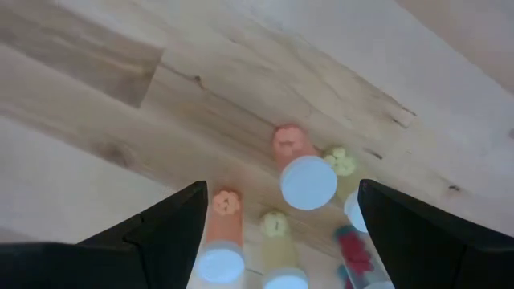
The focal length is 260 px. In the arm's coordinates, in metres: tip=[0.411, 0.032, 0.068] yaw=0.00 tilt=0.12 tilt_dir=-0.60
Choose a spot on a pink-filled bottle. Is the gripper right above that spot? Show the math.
Pink-filled bottle: pixel (309, 182)
Going straight down, the gripper lands at: (277, 175)
Offset right in the image ~ 0.015 m
Offset up in the image ~ -0.003 m
Image right, in the arm's axes = (cos(yaw), sin(yaw)) = (cos(0.00), sin(0.00)) = (1.000, 0.000)
Image up, in the arm's axes = (-sin(yaw), cos(yaw)) = (0.000, 1.000)
Move = offset right * image right + offset up * image up = 0.015 * (1.000, 0.000) + (-0.003) * (0.000, 1.000) = (0.015, -0.003) m
New position = tip + move = (0.411, 0.032) + (0.015, -0.003) = (0.426, 0.029) m
Distance to move = sqrt(0.015**2 + (-0.003)**2) = 0.015 m
Lined up (within 0.02 m)? 0.015 < 0.02, so yes
